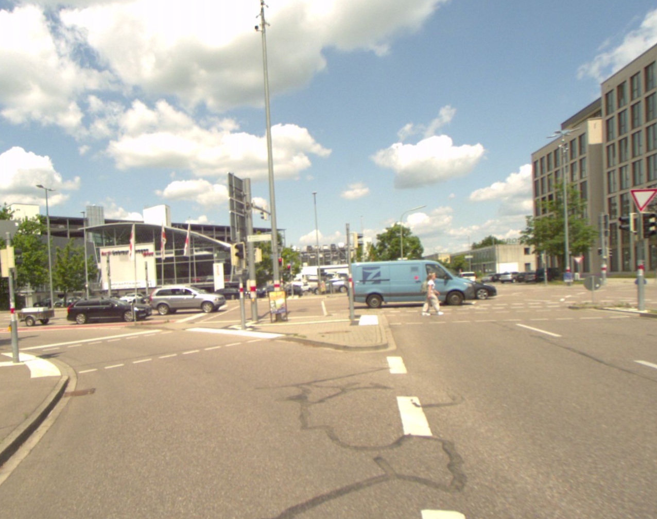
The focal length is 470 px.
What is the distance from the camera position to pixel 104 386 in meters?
8.12

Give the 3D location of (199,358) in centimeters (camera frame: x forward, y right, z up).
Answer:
(1090, -322, -242)

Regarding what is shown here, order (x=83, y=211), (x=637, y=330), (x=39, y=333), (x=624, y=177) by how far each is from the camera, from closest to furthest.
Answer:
(x=637, y=330) → (x=39, y=333) → (x=83, y=211) → (x=624, y=177)

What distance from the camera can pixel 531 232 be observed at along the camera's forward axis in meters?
60.7

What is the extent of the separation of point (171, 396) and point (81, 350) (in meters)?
8.96

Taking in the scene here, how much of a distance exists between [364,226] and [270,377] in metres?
49.7

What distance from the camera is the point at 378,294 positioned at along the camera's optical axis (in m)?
23.8

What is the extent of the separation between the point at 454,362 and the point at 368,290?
14.6 m

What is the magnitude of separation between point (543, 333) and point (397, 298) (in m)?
10.6

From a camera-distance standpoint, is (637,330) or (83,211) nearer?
(637,330)

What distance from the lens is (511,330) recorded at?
14.4 meters

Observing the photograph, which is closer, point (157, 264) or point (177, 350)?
point (177, 350)

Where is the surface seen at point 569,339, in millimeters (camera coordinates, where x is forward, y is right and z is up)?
(12273, 5368, -1915)

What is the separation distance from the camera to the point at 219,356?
38.4 feet

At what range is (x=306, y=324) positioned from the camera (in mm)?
18458

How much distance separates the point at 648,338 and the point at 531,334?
2252 mm

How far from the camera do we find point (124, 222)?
6479 centimetres

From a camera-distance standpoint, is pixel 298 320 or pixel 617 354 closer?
pixel 617 354

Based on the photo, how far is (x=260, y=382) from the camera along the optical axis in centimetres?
785

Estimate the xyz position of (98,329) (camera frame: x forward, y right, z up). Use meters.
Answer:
(21.02, -11.36, -3.40)

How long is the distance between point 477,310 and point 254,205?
36.4ft

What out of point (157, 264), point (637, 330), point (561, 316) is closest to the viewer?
point (637, 330)

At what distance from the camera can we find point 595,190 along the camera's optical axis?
7923 cm
